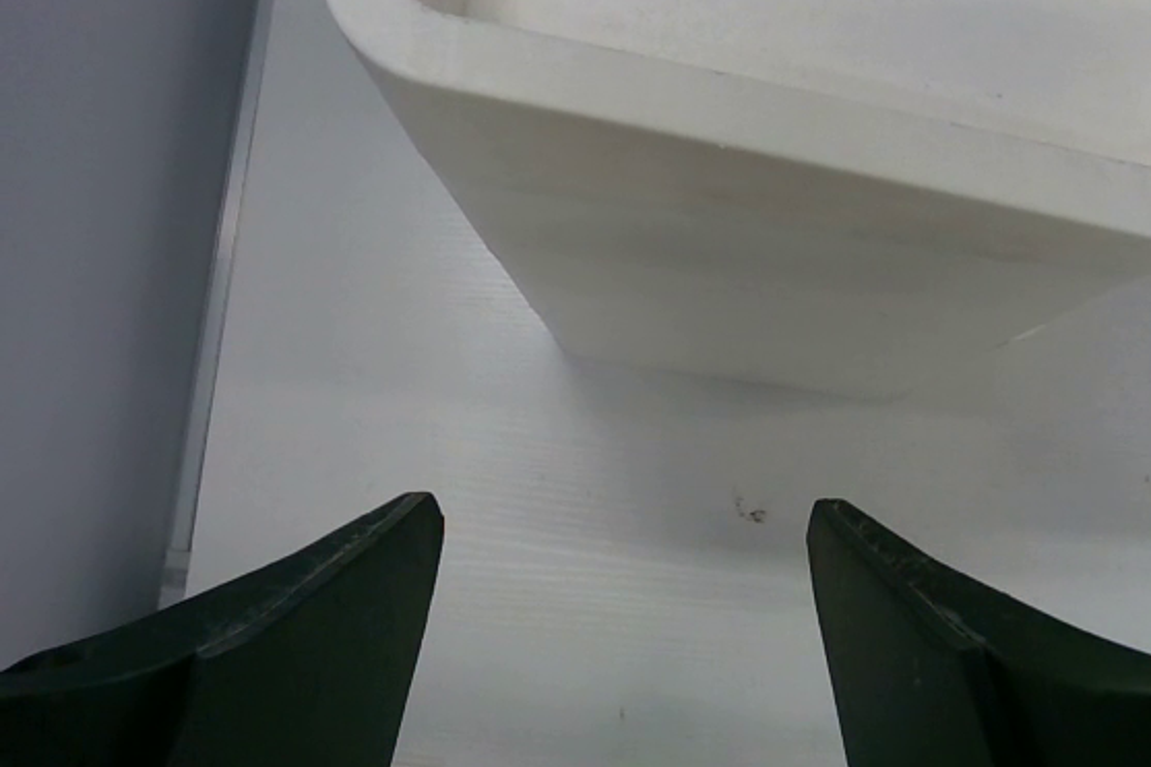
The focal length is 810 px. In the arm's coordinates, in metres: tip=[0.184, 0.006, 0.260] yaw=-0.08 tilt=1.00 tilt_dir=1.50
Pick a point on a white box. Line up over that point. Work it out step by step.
White box: at (823, 149)
Where the gripper would land: (648, 513)
Error right in the picture ≈ 0.037 m
Error up in the picture ≈ 0.068 m
Picture right, in the arm's axes = (cos(yaw), sin(yaw)) = (cos(-0.08), sin(-0.08)) = (0.997, -0.080)
Picture up, in the arm's axes = (-sin(yaw), cos(yaw)) = (0.080, 0.997)
Move = error right × picture right + error up × picture up = 0.037 × (0.997, -0.080) + 0.068 × (0.080, 0.997) = (0.042, 0.065) m
Goal = tip + move = (0.184, 0.006) + (0.042, 0.065) = (0.226, 0.071) m
Distance to move = √(0.042² + 0.065²) = 0.077 m
Lined up already (within 0.02 m)? 0.077 ≥ 0.02, so no
